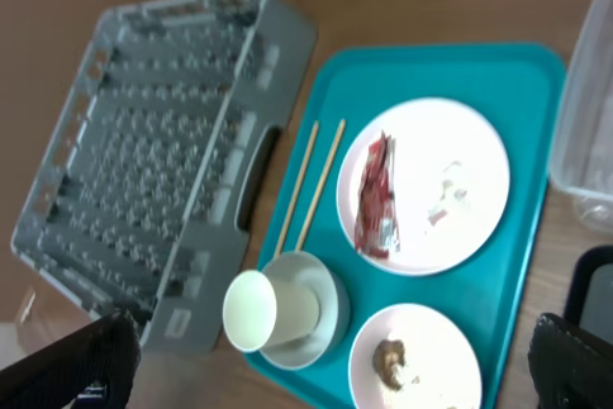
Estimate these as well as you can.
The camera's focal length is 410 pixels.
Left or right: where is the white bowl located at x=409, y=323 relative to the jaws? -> From what I can see, right.
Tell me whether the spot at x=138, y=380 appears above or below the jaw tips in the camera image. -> In the camera image, the spot at x=138, y=380 is below the jaw tips.
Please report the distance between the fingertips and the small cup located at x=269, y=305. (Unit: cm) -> The gap is 32.5 centimetres.
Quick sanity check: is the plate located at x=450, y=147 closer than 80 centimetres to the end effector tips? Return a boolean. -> true
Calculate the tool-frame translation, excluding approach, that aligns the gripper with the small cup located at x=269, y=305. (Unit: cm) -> The gripper should go 6.3 centimetres left and 20.4 centimetres down.
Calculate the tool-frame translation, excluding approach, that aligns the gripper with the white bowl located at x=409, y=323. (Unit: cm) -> It's 7.3 centimetres right and 21.4 centimetres down.
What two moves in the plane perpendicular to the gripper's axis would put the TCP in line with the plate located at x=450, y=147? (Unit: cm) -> To center the plate located at x=450, y=147 on the tool axis, the gripper moves 12.1 centimetres right and 7.1 centimetres down.
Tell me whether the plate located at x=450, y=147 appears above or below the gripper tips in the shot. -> The plate located at x=450, y=147 appears above the gripper tips in the shot.
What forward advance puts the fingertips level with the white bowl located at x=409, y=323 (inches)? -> I'd say 9.1 inches.
